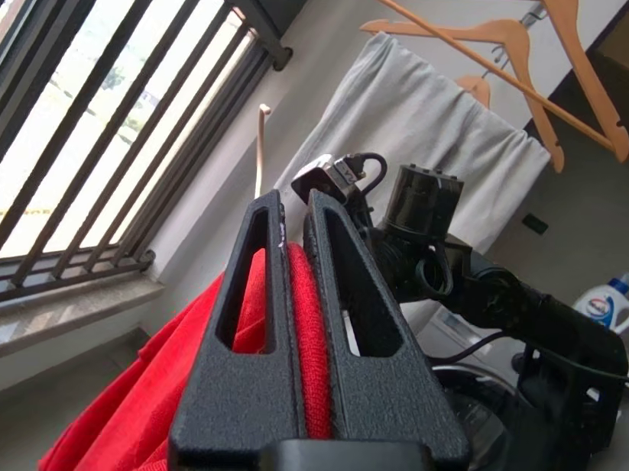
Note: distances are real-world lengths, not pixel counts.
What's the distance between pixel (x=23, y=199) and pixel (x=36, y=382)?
About 58.3 centimetres, straight-line.
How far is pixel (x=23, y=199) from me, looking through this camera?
88.3 centimetres, roughly.
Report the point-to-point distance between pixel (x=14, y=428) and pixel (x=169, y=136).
It comes to 78.5 centimetres.
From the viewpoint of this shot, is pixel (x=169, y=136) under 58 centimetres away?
No
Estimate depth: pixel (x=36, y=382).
About 120.9 centimetres from the camera.
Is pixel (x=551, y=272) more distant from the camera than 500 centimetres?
No
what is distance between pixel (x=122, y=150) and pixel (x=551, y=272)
The distance is about 172.6 centimetres.
